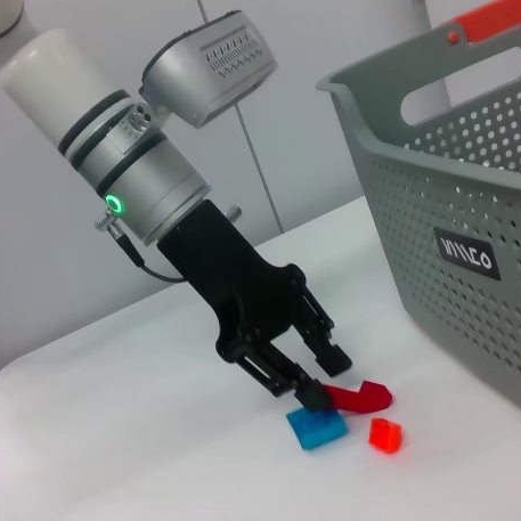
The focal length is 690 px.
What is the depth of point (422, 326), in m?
0.508
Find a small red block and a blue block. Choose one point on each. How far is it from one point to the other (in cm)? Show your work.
Small red block: pixel (385, 436), depth ≈ 41.8 cm
Blue block: pixel (317, 429), depth ≈ 45.1 cm
Gap across the image ≈ 3.7 cm
Depth gap = 45.1 − 41.8 = 3.3 cm
Distance = √(gap across the image² + depth gap²) = √(3.7² + 3.3²) = 5.0 cm
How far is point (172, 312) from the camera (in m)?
0.733
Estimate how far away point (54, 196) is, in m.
0.772
